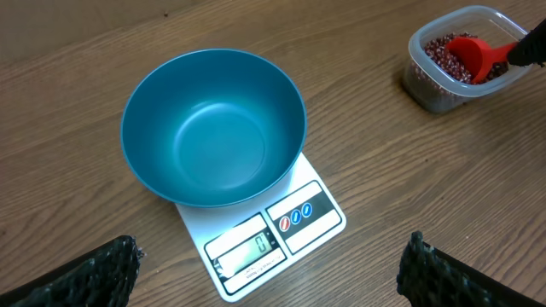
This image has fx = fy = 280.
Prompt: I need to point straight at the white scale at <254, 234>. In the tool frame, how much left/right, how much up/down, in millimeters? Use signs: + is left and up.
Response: [+19, -130]

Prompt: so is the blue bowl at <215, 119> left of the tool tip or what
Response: Yes.

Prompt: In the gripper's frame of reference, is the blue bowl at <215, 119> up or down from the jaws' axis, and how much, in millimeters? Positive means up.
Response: -33

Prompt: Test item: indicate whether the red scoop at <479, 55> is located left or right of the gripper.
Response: right

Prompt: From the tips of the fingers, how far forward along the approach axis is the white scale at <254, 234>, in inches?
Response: 5.9

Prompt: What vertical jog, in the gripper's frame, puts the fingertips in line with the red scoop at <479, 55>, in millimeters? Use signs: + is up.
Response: +32

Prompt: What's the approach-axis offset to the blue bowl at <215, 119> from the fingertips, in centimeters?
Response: 23.4

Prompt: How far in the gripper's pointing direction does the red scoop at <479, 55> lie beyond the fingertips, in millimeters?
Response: 285

